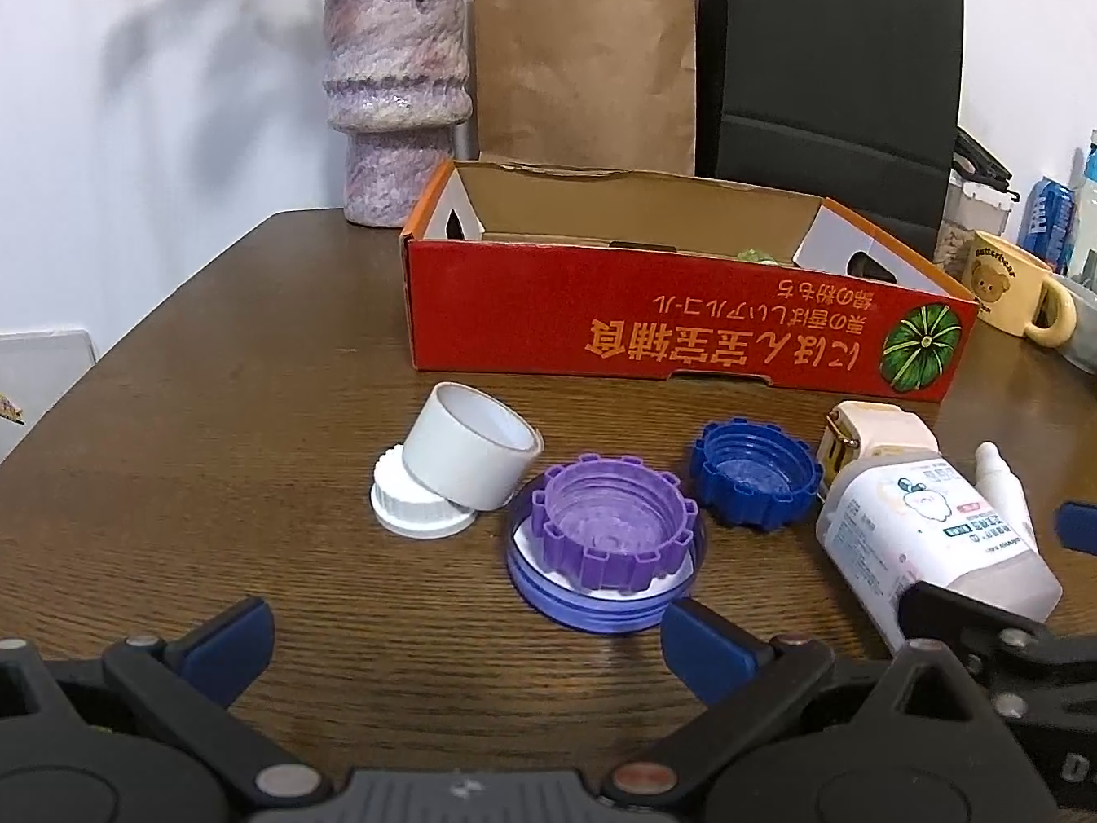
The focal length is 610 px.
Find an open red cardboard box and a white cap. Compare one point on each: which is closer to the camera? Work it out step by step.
Open red cardboard box: at (676, 334), depth ~ 28.2 cm
White cap: at (416, 505), depth ~ 20.6 cm
Comparison: 20.6 < 28.2
Closer: white cap
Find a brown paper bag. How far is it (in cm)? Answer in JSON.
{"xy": [582, 65], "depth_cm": 45.3}
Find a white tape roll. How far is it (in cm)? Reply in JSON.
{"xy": [469, 458], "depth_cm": 19.9}
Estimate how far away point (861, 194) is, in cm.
43.7
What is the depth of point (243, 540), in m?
0.21
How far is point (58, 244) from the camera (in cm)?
66.0
